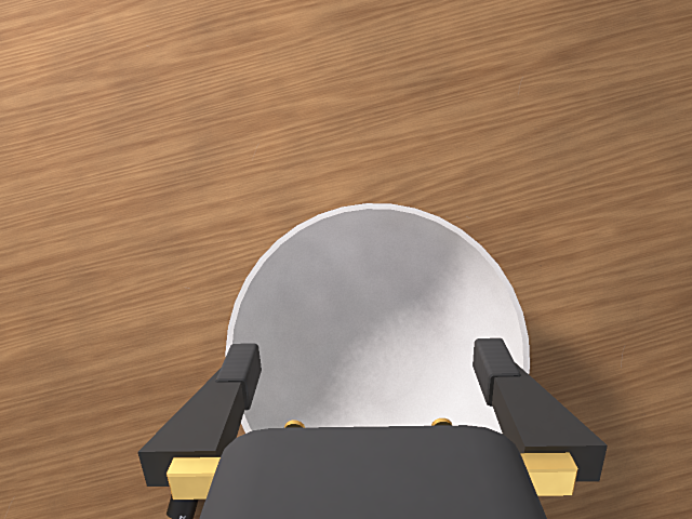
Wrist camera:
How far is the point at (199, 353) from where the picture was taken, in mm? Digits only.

282

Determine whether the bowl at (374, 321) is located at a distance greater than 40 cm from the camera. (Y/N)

N

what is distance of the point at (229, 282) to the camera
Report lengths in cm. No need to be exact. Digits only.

29

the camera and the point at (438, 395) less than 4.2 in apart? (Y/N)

N

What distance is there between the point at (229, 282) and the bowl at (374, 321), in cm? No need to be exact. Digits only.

9

